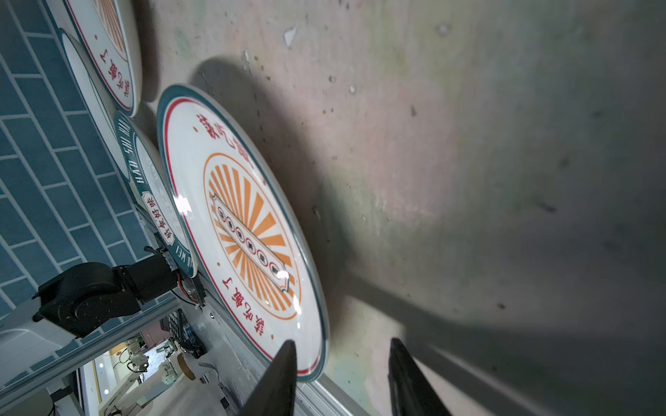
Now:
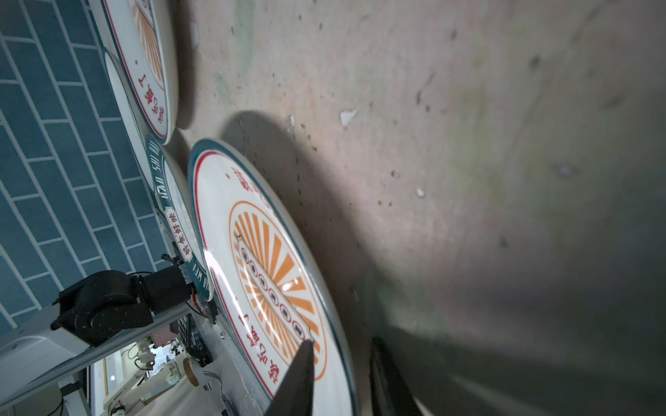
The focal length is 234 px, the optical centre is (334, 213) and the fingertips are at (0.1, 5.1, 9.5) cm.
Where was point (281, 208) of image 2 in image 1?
[247, 139]
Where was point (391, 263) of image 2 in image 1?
[339, 169]
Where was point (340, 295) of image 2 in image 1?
[305, 220]
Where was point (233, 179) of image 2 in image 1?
[201, 130]
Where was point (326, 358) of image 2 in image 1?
[300, 289]
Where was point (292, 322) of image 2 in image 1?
[269, 265]
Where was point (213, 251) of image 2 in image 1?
[192, 219]
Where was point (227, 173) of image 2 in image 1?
[195, 125]
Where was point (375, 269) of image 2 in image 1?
[329, 180]
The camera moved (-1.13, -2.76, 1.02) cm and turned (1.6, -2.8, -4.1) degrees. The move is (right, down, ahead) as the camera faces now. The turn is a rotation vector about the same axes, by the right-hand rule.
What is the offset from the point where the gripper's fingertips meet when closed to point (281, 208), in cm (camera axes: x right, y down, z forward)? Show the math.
In image 1: (247, 139)
Lens distortion: small
With the camera's turn undone = (247, 139) rotated by (-1.6, 2.8, 4.1) degrees = (266, 142)
Shift in y = 142 - 208 = -66 px
Pixels from centre = 142 - 213 = -71 px
Depth = (focal length × move down - pixels from centre × move ahead) / shift = (234 × (-2.76) - (-71) × 1.02) / (-66) = (-645.84 - (-72.42)) / (-66) = -573.42 / (-66) = 8.7 cm
Right of the camera = (x - centre x) × depth / focal length = (281 - 334) × 8.7 / 234 = -2.0 cm
Down from the camera = (y - centre y) × depth / focal length = (208 - 213) × 8.7 / 234 = -0.2 cm
From the fingertips = (right, down, depth) - fingertips = (-2.0, -0.2, 8.7) - (0.1, 5.1, 9.5) = (-2.1, -5.3, -0.8) cm
Would closing now pinch that exact spot? no
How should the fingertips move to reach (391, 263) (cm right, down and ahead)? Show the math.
In image 1: (339, 169)
Lens distortion: small
With the camera's turn undone = (339, 169) rotated by (-1.6, 2.8, 4.1) degrees = (353, 177)
Shift in y = 177 - 263 = -86 px
Pixels from centre = 177 - 213 = -36 px
Depth = (focal length × move down - pixels from centre × move ahead) / shift = (234 × (-2.76) - (-36) × 1.02) / (-86) = (-645.84 - (-36.72)) / (-86) = -609.12 / (-86) = 7.1 cm
Right of the camera = (x - centre x) × depth / focal length = (391 - 334) × 7.1 / 234 = 1.7 cm
Down from the camera = (y - centre y) × depth / focal length = (263 - 213) × 7.1 / 234 = 1.5 cm
From the fingertips = (right, down, depth) - fingertips = (1.7, 1.5, 7.1) - (0.1, 5.1, 9.5) = (1.6, -3.6, -2.4) cm
Would closing now pinch that exact spot? no
